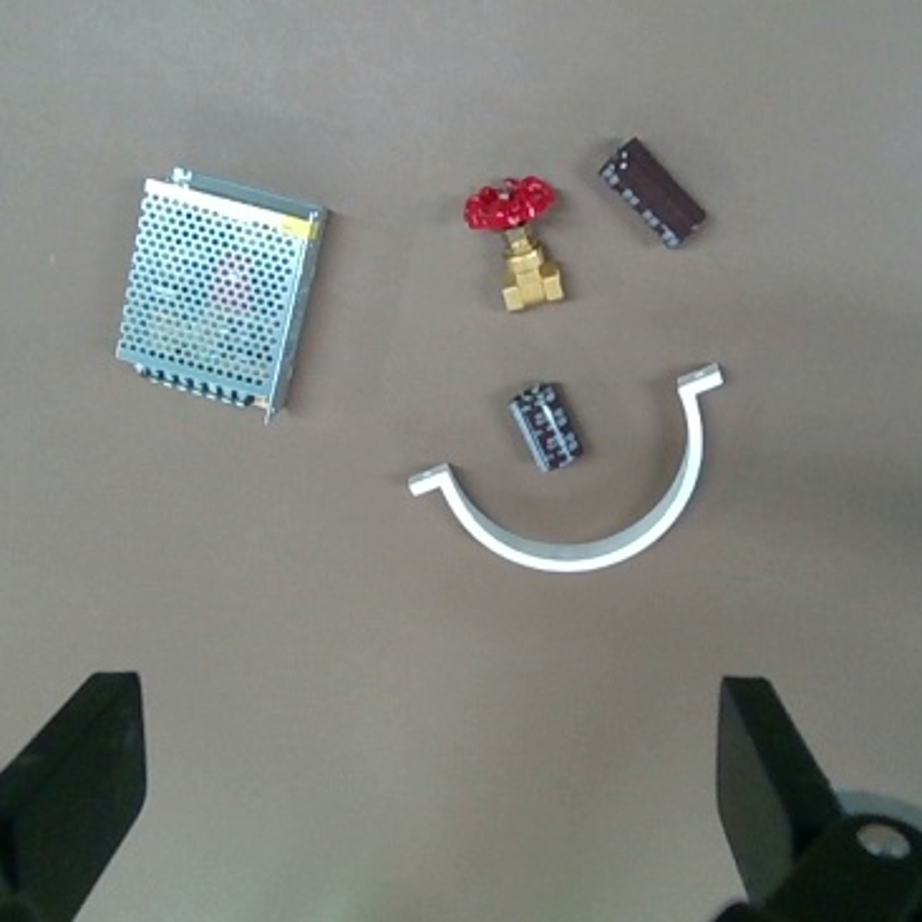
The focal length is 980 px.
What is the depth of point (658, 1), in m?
0.550
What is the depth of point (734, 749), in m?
0.140
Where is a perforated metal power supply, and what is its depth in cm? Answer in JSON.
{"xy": [220, 285], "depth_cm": 57.1}
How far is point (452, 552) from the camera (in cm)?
62.7
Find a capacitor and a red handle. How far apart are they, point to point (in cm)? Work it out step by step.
Capacitor: at (547, 421), depth: about 58.1 cm
Red handle: at (510, 205), depth: about 54.3 cm
Difference in the image plane: about 12.5 cm
Depth difference = 58.1 - 54.3 = 3.8 cm
Straight-line distance = sqrt(difference in the image plane^2 + depth difference^2) = sqrt(12.5^2 + 3.8^2) = 13.1 cm
